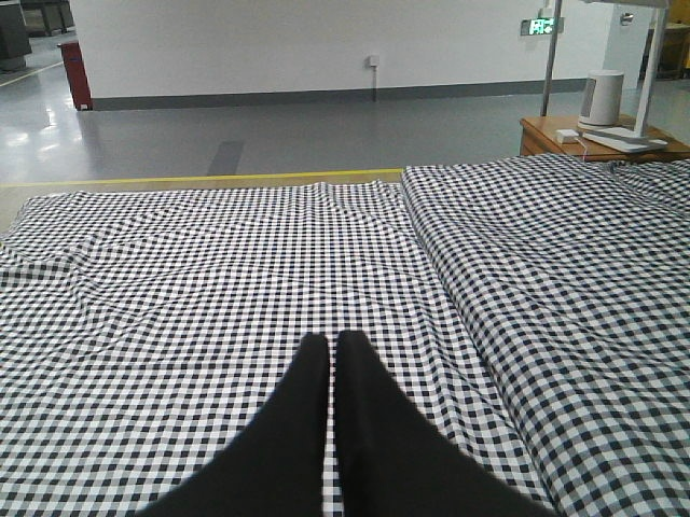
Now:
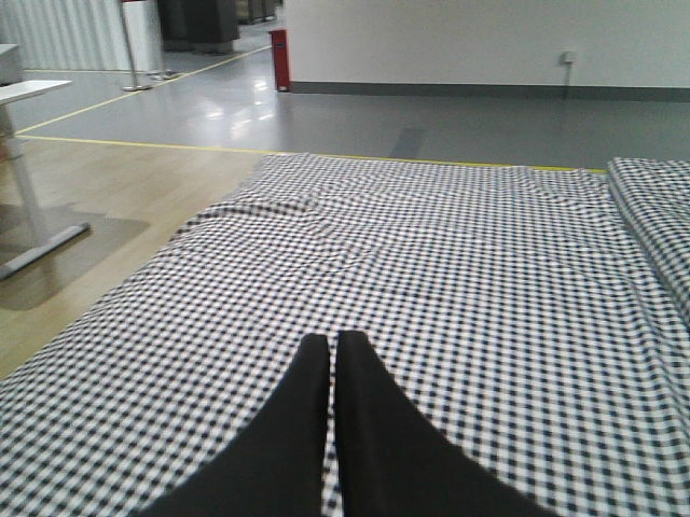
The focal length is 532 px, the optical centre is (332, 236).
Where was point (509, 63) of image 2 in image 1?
[319, 68]
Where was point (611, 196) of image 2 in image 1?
[405, 207]
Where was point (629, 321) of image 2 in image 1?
[422, 353]
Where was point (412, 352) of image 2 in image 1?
[184, 452]
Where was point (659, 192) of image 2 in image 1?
[445, 200]
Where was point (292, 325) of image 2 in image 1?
[27, 446]
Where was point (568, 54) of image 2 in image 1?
[372, 58]
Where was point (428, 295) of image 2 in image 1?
[212, 363]
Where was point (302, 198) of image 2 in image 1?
[67, 253]
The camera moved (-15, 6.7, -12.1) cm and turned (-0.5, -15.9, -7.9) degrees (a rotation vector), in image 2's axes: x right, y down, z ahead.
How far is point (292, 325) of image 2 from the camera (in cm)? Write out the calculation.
Same point in image 1: (27, 446)
Lens distortion: small
With the camera's turn undone = (27, 446) rotated by (0.5, 15.9, 7.9) degrees = (179, 388)
Shift in x = 179 − 292 = -113 px
Pixels from centre = 179 − 332 = -153 px
Depth = (focal length × move right − pixels from centre × move ahead) / shift = (532 × (-15) − (-153) × (-12.1)) / (-113) = (-7980 − 1851.3) / (-113) = -9831.3 / (-113) = 87.0 cm
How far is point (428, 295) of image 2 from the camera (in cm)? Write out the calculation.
Same point in image 1: (212, 363)
Lens distortion: small
With the camera's turn undone = (212, 363) rotated by (0.5, 15.9, 7.9) degrees = (346, 348)
Shift in x = 346 − 428 = -82 px
Pixels from centre = 346 − 332 = 14 px
Depth = (focal length × move right − pixels from centre × move ahead) / shift = (532 × (-15) − 14 × (-12.1)) / (-82) = (-7980 − (-169.4)) / (-82) = -7810.6 / (-82) = 95.3 cm
